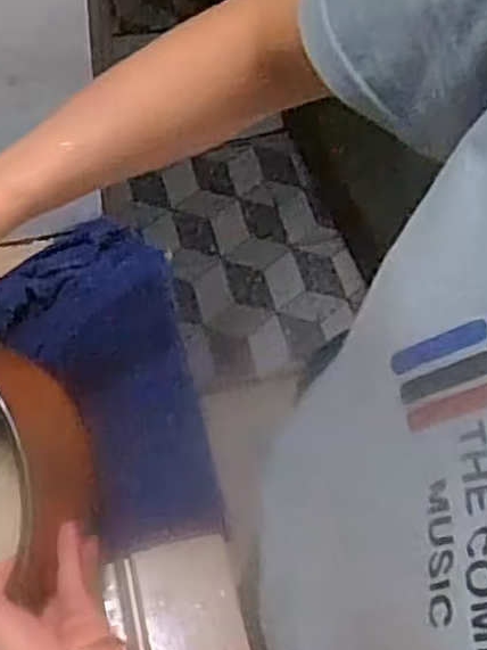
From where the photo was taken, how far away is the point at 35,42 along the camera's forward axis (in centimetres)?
53.5

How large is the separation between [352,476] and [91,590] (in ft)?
0.72

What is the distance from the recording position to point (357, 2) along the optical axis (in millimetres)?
378

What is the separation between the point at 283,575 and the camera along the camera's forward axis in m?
0.46

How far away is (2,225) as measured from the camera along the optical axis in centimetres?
43.5

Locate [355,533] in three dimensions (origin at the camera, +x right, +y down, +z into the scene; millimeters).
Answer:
(44, 83, 343)

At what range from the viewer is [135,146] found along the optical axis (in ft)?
1.49

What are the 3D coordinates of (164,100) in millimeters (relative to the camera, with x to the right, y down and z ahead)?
(-44, -123, 447)

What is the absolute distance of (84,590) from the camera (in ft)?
1.62

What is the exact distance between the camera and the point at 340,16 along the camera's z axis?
389 mm

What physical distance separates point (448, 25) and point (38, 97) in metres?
0.32

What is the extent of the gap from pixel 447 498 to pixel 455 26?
189 mm

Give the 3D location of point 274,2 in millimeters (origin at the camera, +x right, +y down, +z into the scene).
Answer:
(16, -173, 439)

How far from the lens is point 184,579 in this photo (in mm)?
586

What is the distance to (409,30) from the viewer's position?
35.9cm
